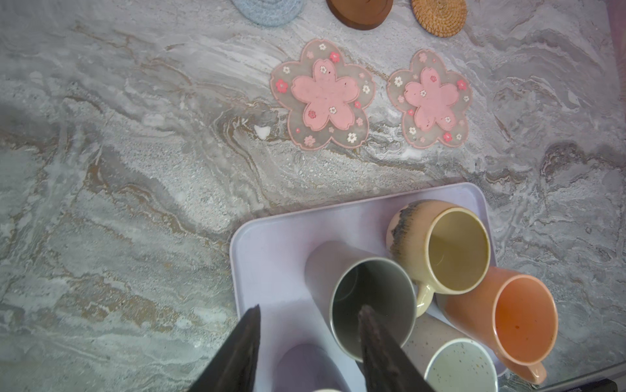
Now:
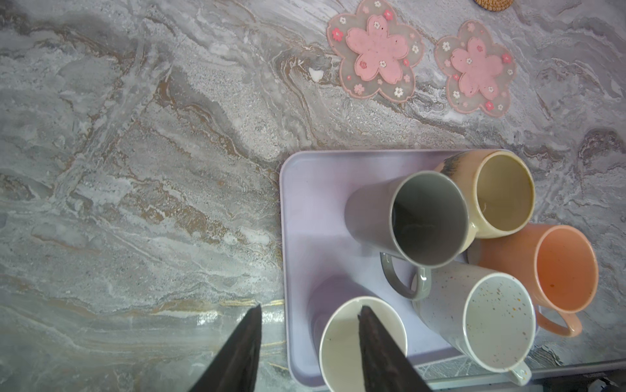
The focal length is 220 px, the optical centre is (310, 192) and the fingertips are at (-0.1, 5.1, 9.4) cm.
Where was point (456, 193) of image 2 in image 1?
[401, 275]
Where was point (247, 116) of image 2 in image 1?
[191, 188]
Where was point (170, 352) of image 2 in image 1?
out of view
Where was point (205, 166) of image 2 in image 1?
[149, 249]
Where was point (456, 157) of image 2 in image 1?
[410, 212]
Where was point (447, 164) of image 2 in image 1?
[402, 218]
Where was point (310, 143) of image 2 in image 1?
[262, 206]
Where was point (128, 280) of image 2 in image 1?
[74, 388]
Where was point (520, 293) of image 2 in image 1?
[481, 353]
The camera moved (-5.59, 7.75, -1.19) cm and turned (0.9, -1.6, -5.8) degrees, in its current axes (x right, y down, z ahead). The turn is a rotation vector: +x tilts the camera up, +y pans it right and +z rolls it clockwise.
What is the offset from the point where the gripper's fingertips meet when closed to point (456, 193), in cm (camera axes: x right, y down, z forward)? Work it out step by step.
Same point in image 1: (401, 275)
Lens distortion: small
Without the rotation = (401, 275) rotated by (-0.9, 1.6, 5.8) degrees = (400, 289)
Shift in y = 289 − 193 = 96 px
Pixels from centre = 289 − 192 = 97 px
Depth = (focal length × move down − pixels from centre × move ahead) ÷ shift = (220 × 7.75 − 97 × (-1.19)) ÷ 96 = (1705 − (-115.43)) ÷ 96 = 1820.43 ÷ 96 = 19.0 cm
Right of the camera = (x − centre x) × depth ÷ focal length = (456 − 310) × 19.0 ÷ 220 = 12.6 cm
Down from the camera = (y − centre y) × depth ÷ focal length = (193 − 192) × 19.0 ÷ 220 = 0.1 cm
Offset = (right, down, depth) − fingertips = (12.6, 0.1, 19.0) − (-0.1, 5.1, 9.4) = (12.7, -5.0, 9.6) cm
Between the fingers? no
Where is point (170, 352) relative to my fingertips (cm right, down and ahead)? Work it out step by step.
Same point in image 1: out of view, so can't triangulate
Depth by eye ≈ 25.0 cm
Right of the camera ≈ -16.0 cm
Down from the camera ≈ 17.1 cm
Offset = (right, down, depth) − fingertips = (-16.0, 17.1, 25.0) − (-0.1, 5.1, 9.4) = (-15.9, 12.0, 15.6) cm
Between the fingers? no
